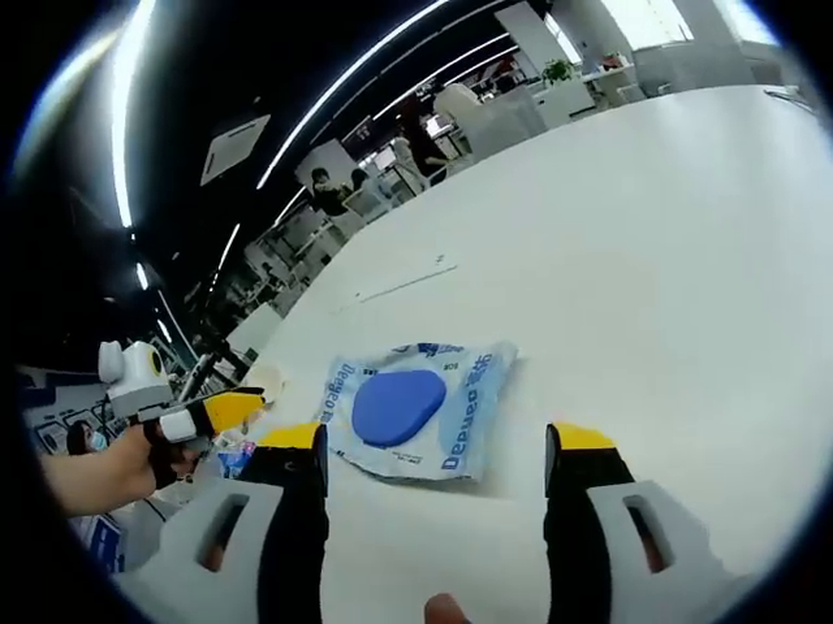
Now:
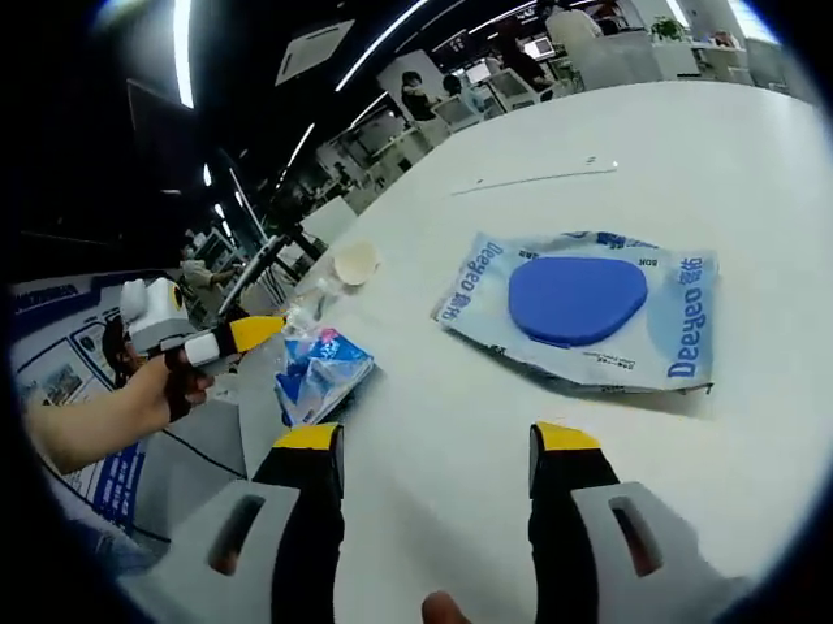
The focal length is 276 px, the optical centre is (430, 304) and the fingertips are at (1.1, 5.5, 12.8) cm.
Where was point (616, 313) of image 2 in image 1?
[412, 419]
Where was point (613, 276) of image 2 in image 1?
[418, 386]
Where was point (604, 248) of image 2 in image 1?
[422, 358]
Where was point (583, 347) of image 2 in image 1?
[394, 447]
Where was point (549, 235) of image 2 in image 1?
[384, 352]
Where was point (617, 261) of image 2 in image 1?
[423, 371]
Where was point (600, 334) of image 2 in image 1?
[402, 437]
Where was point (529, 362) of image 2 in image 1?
[356, 462]
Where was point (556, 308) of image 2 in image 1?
[377, 419]
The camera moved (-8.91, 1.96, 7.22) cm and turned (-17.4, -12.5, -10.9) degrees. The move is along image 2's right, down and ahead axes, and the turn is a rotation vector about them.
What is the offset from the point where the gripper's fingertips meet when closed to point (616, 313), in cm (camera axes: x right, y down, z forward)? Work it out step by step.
Same point in image 1: (412, 419)
Lens distortion: too large to triangulate
Estimated depth ~ 13.7 cm
Right of the camera ~ 11.1 cm
Down from the camera ~ 0.6 cm
Offset = (right, down, depth) - fingertips = (11.1, 0.6, 13.7) - (1.1, 5.5, 12.8) = (10.0, -4.9, 0.9) cm
Between the fingers? no
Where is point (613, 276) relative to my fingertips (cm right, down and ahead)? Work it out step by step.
Same point in image 1: (418, 386)
Lens distortion: too large to triangulate
Estimated depth ~ 15.3 cm
Right of the camera ~ 12.2 cm
Down from the camera ~ -1.9 cm
Offset = (right, down, depth) - fingertips = (12.2, -1.9, 15.3) - (1.1, 5.5, 12.8) = (11.1, -7.4, 2.5) cm
Between the fingers? no
